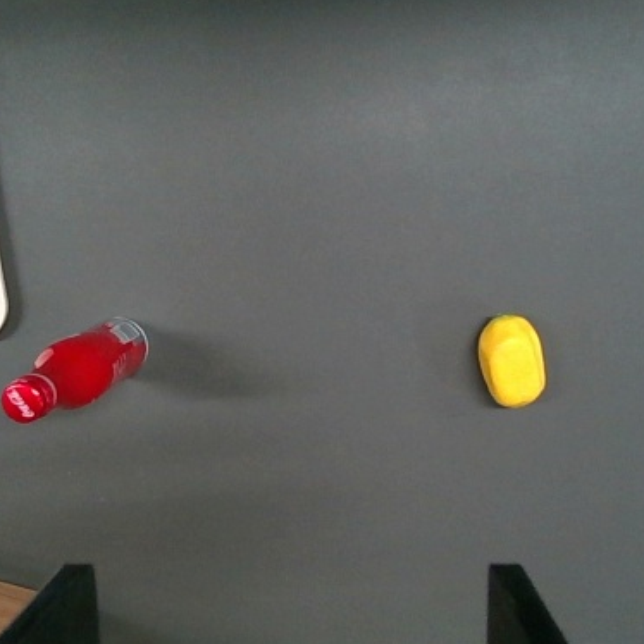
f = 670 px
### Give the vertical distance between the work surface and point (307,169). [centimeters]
around 0.0 centimeters

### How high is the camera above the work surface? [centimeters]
around 58.4 centimeters

